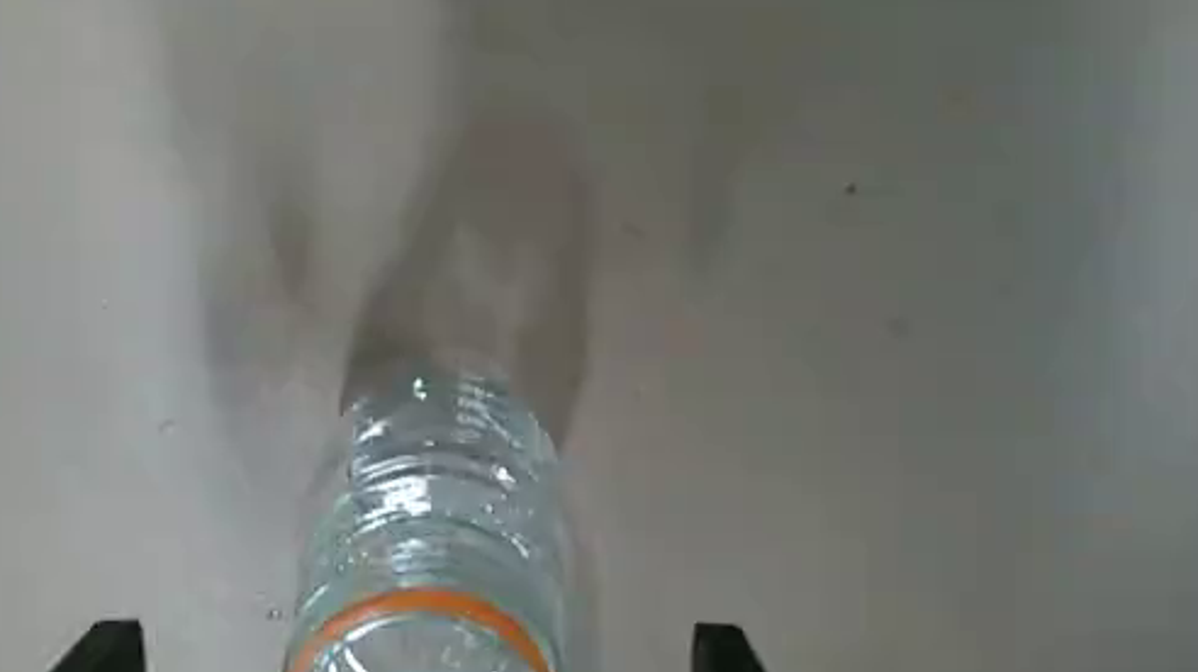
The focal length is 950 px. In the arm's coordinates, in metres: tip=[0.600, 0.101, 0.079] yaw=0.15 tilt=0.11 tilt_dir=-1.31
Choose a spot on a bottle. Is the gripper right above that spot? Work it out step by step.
Bottle: at (424, 658)
Where the gripper would land: (424, 638)
Gap right in the picture ≈ 0.000 m
Gap up in the picture ≈ -0.002 m
Picture right, in the arm's axes = (cos(yaw), sin(yaw)) = (cos(0.15), sin(0.15)) = (0.989, 0.149)
Picture up, in the arm's axes = (-sin(yaw), cos(yaw)) = (-0.149, 0.989)
Move = gap right × picture right + gap up × picture up = 0.000 × (0.989, 0.149) + (-0.002) × (-0.149, 0.989) = (0.000, -0.002) m
New position = tip + move = (0.600, 0.101) + (0.000, -0.002) = (0.600, 0.099) m
Distance to move = √(0.000² + (-0.002)²) = 0.002 m
Lined up (within 0.02 m)? 0.002 < 0.02, so yes
